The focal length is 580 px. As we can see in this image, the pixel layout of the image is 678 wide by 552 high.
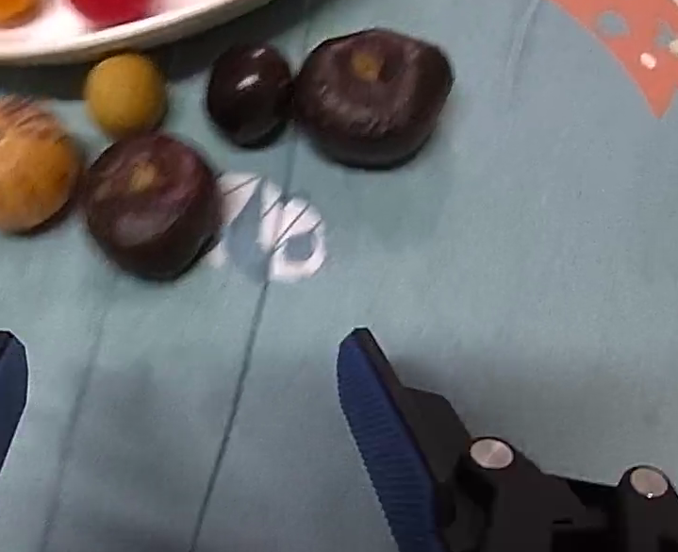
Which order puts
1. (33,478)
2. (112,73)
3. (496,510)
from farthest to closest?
(112,73) → (33,478) → (496,510)

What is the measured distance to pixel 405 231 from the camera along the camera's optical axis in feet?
0.55

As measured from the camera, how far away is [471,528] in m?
0.08

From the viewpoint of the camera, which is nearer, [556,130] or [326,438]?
[326,438]

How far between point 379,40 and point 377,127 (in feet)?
0.10

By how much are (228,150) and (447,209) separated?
70mm

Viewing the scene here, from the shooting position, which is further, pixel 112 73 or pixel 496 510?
pixel 112 73

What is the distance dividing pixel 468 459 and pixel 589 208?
113mm

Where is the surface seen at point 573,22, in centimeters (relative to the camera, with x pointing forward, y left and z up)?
(19.2, -9.4, 8.9)

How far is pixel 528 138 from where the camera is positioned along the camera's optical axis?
177 mm

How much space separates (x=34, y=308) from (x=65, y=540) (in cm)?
7.0

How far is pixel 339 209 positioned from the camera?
16.9 cm

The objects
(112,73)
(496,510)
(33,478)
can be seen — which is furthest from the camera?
(112,73)

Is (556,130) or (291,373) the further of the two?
(556,130)

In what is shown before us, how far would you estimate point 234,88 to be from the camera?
16.0 cm

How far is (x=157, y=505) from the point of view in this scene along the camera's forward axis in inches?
5.41

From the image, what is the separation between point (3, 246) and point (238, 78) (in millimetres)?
91

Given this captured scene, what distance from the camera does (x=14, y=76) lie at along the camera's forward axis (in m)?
0.18

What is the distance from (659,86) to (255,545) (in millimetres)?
198

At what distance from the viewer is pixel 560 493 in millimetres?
84

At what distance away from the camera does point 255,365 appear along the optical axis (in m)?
0.15

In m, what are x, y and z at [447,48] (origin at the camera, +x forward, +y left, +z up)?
(0.187, -0.040, 0.075)

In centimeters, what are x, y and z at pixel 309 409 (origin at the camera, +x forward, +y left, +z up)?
(14.8, 0.6, -3.5)
